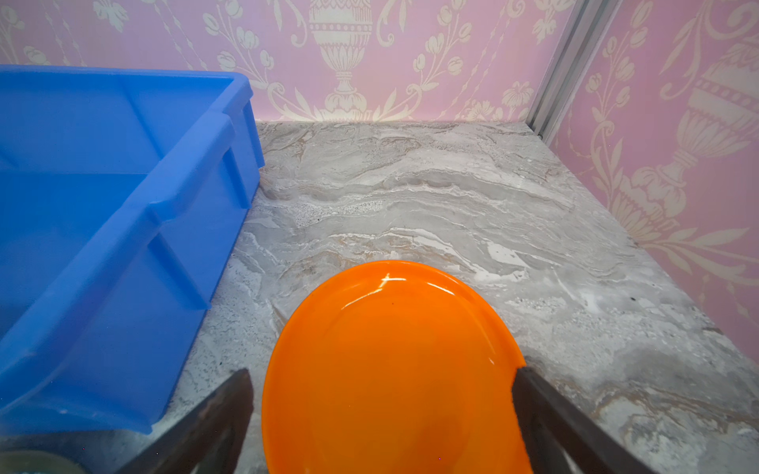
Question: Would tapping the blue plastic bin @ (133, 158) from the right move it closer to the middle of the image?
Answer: no

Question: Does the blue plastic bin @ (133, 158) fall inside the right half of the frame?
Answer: no

